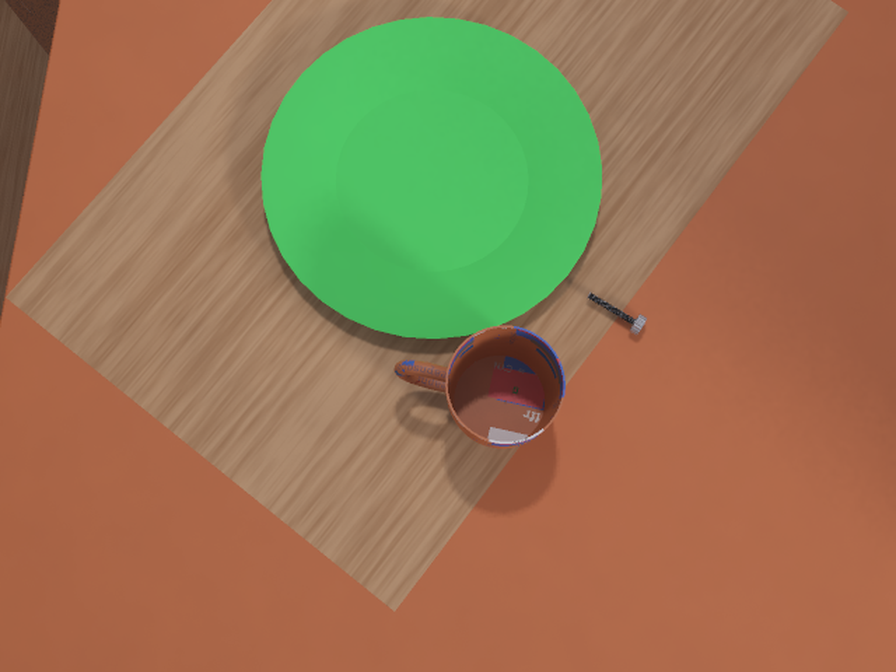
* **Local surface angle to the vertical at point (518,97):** 74°
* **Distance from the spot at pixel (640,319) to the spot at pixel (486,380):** 12 cm
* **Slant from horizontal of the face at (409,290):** 16°
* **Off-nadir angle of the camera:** 12°
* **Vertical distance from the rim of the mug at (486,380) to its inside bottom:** 7 cm
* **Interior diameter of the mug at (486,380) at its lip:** 7 cm
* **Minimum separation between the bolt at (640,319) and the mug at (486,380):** 6 cm
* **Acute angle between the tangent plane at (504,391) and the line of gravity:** 90°
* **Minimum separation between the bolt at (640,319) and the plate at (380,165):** 2 cm
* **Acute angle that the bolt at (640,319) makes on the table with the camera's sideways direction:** 32°
